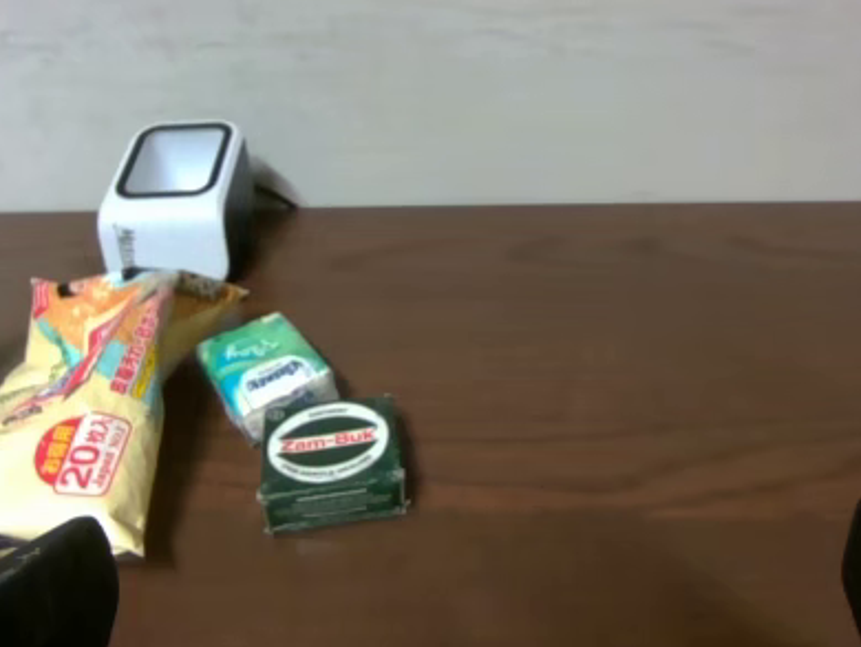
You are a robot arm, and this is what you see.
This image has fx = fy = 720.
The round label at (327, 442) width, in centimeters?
5.5 cm.
